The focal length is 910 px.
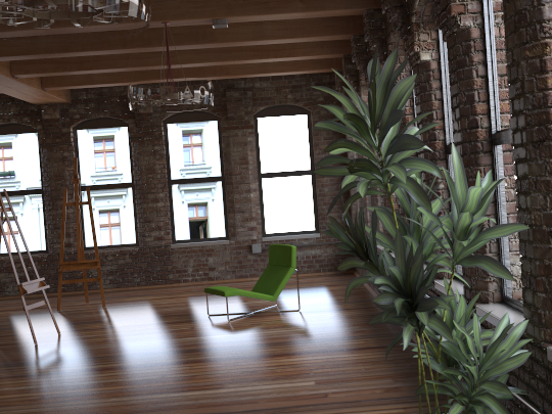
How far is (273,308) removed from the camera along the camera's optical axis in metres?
11.3

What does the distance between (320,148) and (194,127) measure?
2.11m

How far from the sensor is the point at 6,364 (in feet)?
28.8

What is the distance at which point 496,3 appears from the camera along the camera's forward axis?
5.30 meters

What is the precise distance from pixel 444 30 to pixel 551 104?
79.7 inches

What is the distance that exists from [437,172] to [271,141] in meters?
11.1

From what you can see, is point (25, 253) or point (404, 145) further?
point (25, 253)

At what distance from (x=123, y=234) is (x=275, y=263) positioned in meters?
4.62

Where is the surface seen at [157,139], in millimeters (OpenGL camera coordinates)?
(-1915, 1099, -14853)

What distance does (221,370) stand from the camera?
7631mm

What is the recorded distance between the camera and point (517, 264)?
5.15 metres

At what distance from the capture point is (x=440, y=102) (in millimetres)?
6963

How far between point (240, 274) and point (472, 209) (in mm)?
11168

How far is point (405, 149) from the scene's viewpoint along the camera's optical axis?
12.8ft

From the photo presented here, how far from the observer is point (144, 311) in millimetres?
11973

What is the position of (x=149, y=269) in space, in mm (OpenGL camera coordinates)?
(-2050, -1015, -14895)

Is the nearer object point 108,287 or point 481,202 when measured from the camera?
point 481,202

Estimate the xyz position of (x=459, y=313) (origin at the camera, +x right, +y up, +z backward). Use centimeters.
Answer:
(91, -53, -447)

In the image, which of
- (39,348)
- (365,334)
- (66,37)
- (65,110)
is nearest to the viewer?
(66,37)

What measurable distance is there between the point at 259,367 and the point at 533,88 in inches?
166

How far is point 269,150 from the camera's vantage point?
15.0 meters

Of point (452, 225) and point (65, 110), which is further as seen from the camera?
point (65, 110)

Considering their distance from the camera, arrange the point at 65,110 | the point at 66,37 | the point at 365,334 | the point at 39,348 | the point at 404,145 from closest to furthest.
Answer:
the point at 404,145 → the point at 66,37 → the point at 365,334 → the point at 39,348 → the point at 65,110
